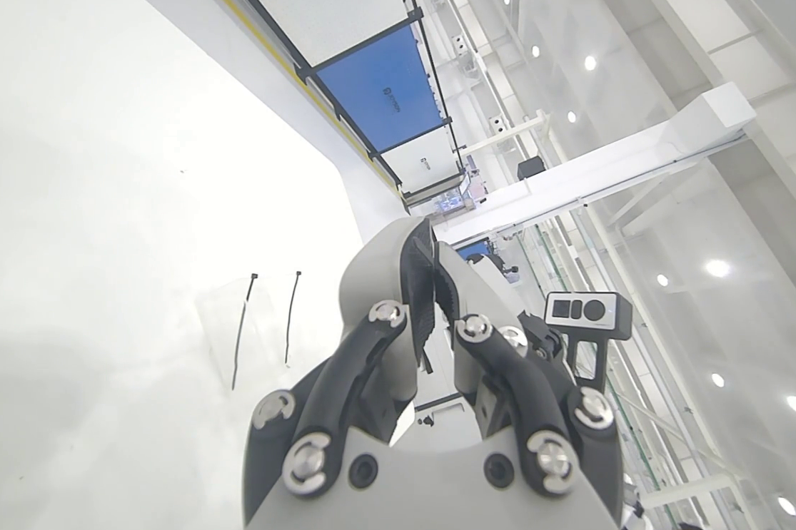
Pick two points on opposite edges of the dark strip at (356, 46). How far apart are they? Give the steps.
Real size ≈ 99.9 cm
Edges: (300, 77), (422, 11)
Apparent size = √((422 - 300)² + (77 - 11)²) = 139 px
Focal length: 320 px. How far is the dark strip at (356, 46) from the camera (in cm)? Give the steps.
Depth = focal length · real size / apparent size = 320 · 99.9 / 139 = 230.0 cm
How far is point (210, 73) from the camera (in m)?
0.42
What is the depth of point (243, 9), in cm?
192.8
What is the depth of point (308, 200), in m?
0.57
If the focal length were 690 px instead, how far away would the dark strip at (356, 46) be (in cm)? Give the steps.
Depth = focal length · real size / apparent size = 690 · 99.9 / 139 = 495.9 cm
